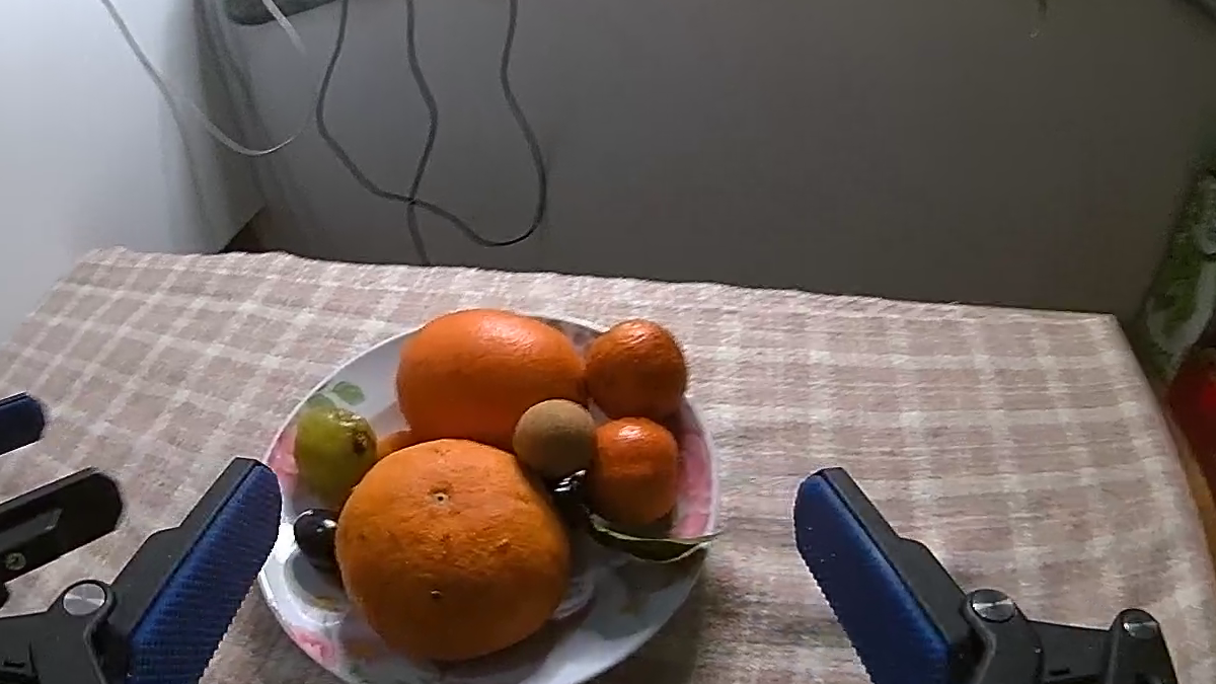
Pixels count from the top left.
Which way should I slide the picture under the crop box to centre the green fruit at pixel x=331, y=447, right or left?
Right.
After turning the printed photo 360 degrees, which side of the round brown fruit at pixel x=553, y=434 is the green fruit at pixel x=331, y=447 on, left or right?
Left.
